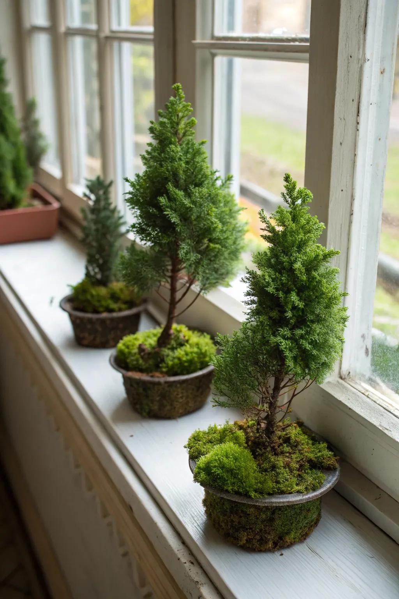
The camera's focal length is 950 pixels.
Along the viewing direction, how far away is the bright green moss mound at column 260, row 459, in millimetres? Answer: 949 millimetres
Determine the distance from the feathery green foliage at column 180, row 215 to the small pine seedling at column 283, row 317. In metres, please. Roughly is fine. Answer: 0.20 metres
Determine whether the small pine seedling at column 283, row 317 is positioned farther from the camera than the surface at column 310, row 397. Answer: no
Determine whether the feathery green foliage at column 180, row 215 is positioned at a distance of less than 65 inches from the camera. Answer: yes
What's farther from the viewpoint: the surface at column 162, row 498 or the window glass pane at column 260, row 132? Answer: the window glass pane at column 260, row 132
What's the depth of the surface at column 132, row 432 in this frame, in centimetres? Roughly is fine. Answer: 114 centimetres
